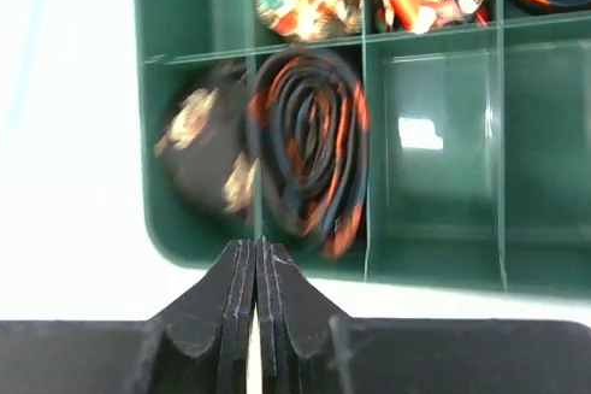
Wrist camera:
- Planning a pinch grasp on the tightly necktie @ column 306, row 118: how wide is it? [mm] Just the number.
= 59
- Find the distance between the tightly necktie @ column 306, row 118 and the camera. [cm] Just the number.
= 25
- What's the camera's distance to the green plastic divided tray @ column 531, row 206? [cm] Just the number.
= 26
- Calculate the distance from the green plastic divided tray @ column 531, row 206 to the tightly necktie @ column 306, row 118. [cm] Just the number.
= 13
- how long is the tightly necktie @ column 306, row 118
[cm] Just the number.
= 9
